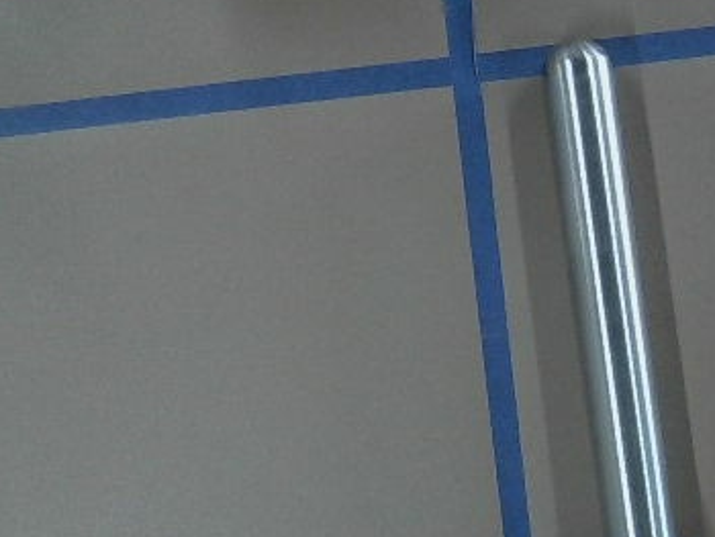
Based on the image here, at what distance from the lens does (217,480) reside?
1.149ft

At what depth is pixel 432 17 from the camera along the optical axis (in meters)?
0.33

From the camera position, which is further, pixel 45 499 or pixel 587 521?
pixel 45 499

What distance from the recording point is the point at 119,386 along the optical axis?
352mm

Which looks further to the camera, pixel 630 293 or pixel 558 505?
pixel 558 505

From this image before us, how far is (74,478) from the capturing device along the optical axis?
356 millimetres

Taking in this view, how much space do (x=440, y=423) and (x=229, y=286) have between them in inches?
3.53

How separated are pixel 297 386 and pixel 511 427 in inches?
3.09

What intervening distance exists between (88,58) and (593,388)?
21.0 centimetres

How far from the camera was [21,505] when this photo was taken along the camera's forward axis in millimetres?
359

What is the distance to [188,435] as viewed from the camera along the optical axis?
13.80 inches

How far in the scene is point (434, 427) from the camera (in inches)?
13.39

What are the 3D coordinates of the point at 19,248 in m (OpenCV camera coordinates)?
(-0.119, -0.007, 0.354)

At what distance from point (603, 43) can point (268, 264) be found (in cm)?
14.1

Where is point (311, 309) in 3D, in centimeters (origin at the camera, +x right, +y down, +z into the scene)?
(-1.6, 1.5, 34.3)

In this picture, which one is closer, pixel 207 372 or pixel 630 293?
pixel 630 293

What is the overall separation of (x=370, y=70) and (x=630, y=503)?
0.17 metres

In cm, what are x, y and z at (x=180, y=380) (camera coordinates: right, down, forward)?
(-6.3, 4.0, 35.0)

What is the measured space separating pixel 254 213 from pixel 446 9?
9.8 centimetres

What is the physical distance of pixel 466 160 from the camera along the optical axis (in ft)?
1.10

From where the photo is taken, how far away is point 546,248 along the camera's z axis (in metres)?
0.33
